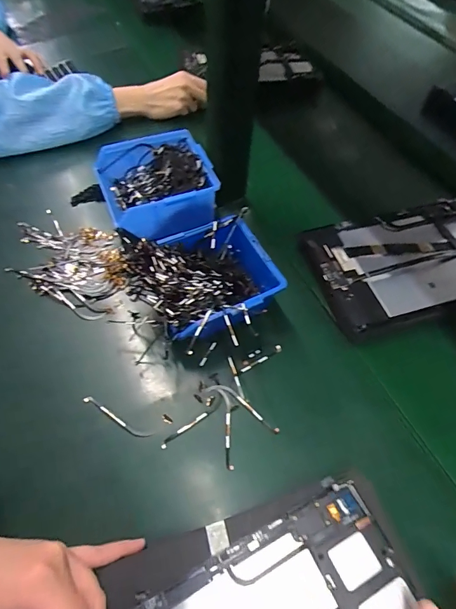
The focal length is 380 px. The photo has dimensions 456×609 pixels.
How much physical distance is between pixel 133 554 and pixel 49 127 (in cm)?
56.6

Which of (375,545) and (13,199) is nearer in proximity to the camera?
(375,545)

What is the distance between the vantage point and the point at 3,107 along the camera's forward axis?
532mm

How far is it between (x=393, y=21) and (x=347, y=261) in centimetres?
109.7

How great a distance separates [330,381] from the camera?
40.3 cm

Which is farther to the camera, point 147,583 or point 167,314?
point 167,314

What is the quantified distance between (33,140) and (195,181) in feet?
0.920

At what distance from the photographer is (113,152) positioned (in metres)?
0.490

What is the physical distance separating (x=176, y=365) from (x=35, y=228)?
0.264 m

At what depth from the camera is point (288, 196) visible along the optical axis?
0.558m

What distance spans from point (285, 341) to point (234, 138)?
18.72 inches

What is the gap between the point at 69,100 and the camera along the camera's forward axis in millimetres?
562

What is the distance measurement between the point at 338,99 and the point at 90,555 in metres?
0.776

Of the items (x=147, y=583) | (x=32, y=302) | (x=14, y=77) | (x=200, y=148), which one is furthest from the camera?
(x=14, y=77)

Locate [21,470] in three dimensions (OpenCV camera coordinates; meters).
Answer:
(-0.183, 0.147, 0.334)

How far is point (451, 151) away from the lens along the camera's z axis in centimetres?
69.5

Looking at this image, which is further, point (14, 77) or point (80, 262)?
point (14, 77)

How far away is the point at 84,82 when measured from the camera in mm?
563

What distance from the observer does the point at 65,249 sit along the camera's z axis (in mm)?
469

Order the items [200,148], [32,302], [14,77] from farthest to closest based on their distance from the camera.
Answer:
[14,77], [200,148], [32,302]

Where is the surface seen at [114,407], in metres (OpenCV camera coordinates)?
(-0.111, 0.101, 0.370)

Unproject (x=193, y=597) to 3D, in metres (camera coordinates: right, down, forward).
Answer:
(-0.025, 0.214, 0.276)

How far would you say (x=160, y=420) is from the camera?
1.201 ft
